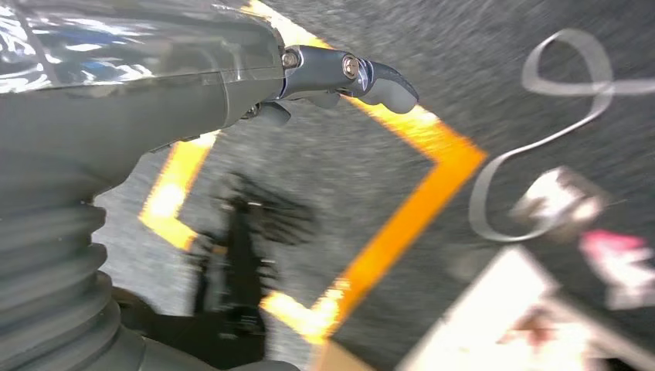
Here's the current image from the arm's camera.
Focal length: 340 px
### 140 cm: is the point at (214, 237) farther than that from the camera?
no

